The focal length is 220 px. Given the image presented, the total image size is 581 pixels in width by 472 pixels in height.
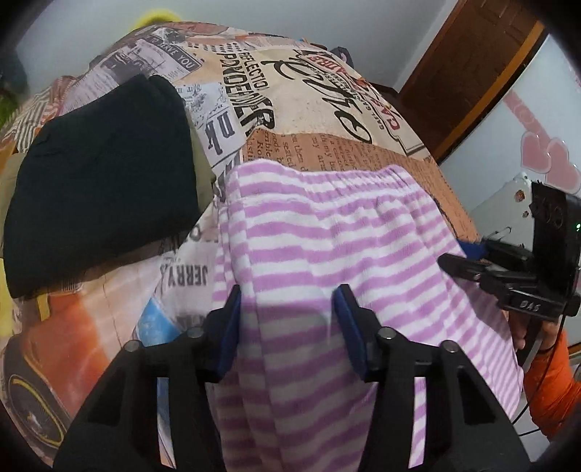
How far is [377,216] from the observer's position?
0.529ft

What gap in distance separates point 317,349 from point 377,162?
0.24 m

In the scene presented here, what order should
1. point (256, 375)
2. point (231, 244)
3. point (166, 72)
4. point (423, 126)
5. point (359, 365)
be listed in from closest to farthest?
1. point (359, 365)
2. point (256, 375)
3. point (231, 244)
4. point (166, 72)
5. point (423, 126)

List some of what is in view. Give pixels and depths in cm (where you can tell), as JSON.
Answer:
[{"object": "folded black garment", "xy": [98, 173]}, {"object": "orange sleeve", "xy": [552, 385]}, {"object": "wooden door", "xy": [471, 72]}, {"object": "printed cover", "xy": [327, 108], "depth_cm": 25.2}]

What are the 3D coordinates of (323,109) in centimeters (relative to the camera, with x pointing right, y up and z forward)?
(4.0, 15.6, 24.7)

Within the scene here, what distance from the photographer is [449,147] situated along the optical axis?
0.98 metres

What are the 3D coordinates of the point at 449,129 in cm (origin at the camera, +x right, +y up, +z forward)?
(131.9, 87.6, 135.4)

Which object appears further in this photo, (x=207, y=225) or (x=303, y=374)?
(x=207, y=225)

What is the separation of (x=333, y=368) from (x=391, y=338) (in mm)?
44

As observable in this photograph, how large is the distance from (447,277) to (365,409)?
12.9 cm

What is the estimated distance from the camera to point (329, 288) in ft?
0.40

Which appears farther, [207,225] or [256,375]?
[207,225]

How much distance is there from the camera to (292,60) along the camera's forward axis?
343 mm

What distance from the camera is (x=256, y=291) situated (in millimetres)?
105

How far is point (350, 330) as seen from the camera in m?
0.09

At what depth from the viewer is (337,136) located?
239mm

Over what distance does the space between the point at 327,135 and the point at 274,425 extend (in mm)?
259

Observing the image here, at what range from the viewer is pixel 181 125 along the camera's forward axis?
17.2 cm
